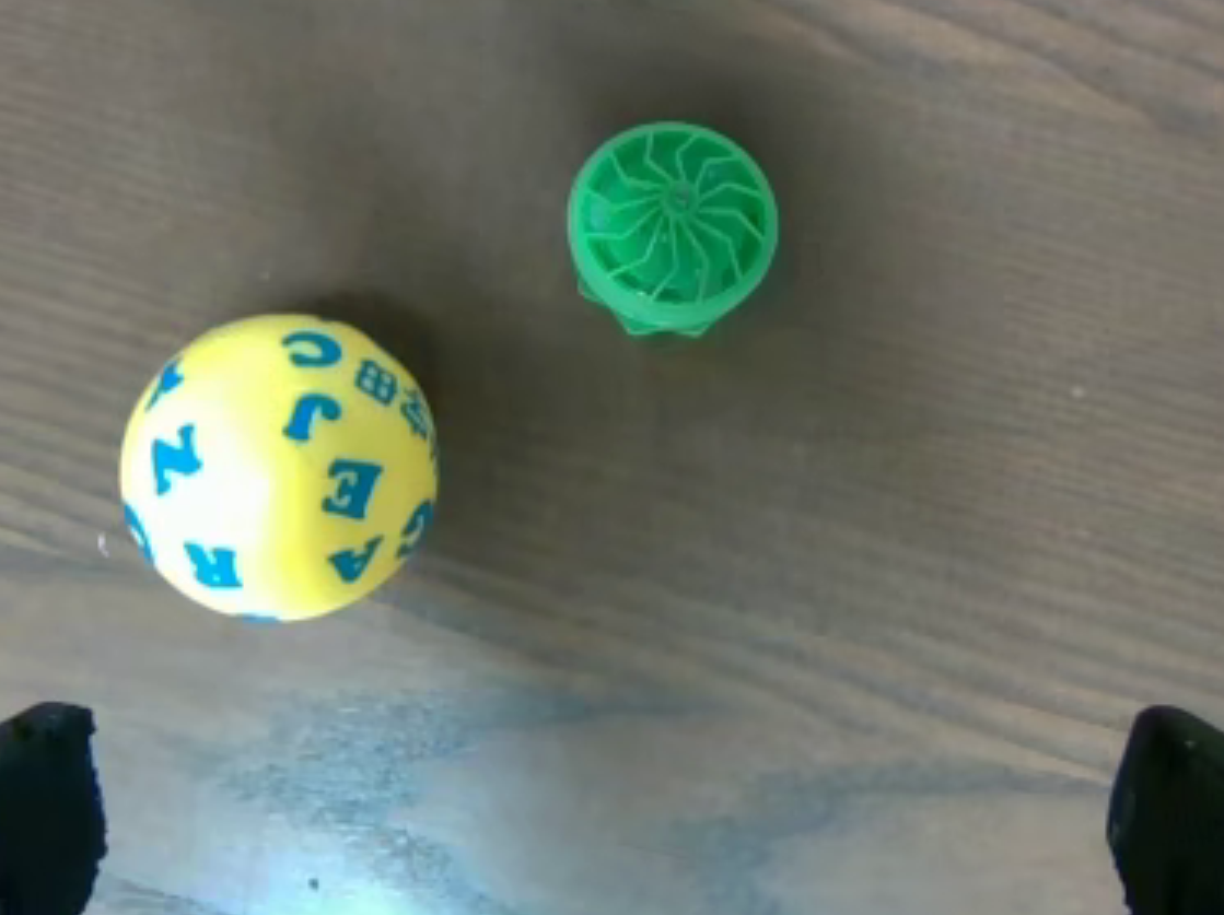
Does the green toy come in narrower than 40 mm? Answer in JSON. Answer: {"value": false}
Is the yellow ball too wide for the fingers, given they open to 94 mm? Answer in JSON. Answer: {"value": false}
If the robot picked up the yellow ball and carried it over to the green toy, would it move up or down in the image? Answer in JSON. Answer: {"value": "up"}
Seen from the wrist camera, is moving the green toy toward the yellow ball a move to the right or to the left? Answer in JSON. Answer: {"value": "left"}
